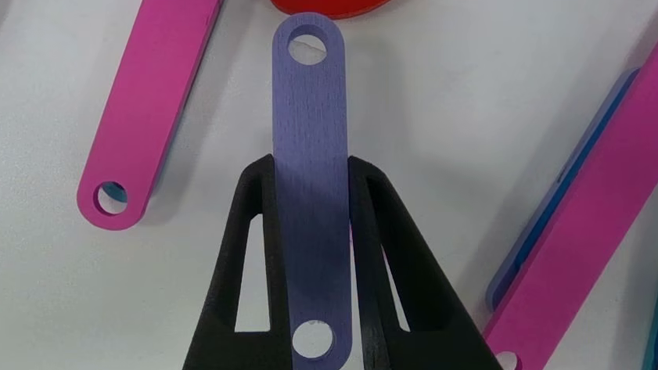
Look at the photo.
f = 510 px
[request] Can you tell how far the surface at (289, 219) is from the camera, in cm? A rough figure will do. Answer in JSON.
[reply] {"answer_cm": 12}
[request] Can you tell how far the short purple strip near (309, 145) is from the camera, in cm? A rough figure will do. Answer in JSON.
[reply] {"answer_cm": 12}
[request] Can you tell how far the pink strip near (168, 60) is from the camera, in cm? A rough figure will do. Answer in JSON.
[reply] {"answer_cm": 14}
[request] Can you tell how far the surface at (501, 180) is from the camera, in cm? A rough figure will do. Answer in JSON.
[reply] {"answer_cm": 16}
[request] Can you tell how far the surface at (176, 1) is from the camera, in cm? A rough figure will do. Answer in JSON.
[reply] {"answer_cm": 14}
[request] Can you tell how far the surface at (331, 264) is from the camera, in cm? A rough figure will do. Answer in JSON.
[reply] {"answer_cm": 12}
